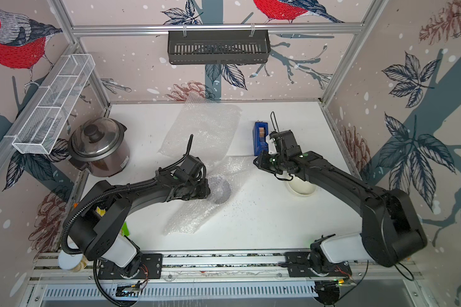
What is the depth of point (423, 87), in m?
0.67
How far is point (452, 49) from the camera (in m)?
0.59
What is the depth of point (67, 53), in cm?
93.2
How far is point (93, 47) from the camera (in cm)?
103.4
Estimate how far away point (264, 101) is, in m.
1.29
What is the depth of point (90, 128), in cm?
85.2
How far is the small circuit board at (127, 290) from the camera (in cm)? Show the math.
Endpoints: (115, 290), (139, 290)
Physical span ≈ 7.9 cm
Apparent span = 139 - 115 = 24 px
Focal length ≈ 230 px
Distance = focal length · physical span / apparent span = 230 · 7.9 / 24 = 75.7 cm
